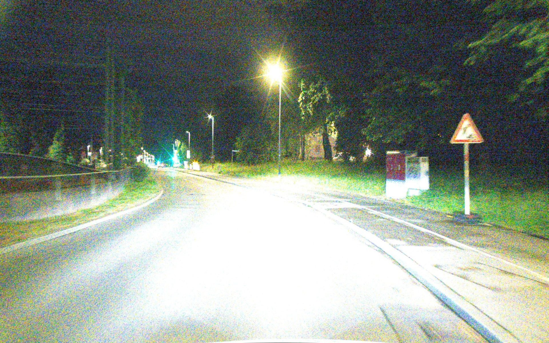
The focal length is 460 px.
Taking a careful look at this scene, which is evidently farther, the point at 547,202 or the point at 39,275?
the point at 547,202

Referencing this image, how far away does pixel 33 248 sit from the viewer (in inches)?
292

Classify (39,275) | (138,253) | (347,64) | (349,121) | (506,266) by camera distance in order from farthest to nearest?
(349,121), (347,64), (138,253), (506,266), (39,275)

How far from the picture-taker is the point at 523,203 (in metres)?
11.4

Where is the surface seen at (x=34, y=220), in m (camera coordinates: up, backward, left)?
(-1.03, -9.67, 5.12)

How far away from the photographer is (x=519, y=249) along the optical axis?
788 centimetres

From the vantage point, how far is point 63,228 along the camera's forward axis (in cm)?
919

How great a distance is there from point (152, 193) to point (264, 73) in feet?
99.2

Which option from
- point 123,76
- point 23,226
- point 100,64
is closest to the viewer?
point 23,226

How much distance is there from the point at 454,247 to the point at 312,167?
28141 millimetres

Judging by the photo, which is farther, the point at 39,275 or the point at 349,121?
the point at 349,121

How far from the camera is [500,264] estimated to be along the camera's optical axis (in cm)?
670

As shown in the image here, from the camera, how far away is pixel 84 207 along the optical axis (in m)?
12.4

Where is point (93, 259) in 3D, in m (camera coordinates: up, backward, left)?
(-1.28, -6.87, 2.77)

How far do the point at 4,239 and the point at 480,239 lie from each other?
8115 millimetres

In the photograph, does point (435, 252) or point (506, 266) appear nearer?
point (506, 266)

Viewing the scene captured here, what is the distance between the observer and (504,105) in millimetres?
14584

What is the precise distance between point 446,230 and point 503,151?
20.0 m

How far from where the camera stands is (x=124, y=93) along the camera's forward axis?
23551 mm

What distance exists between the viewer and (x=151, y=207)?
14.4 meters

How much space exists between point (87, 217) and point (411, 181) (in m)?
12.3

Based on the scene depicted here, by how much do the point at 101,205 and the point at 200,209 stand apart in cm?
290

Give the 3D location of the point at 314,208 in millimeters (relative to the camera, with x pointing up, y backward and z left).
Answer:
(-1301, -15711, -1193)
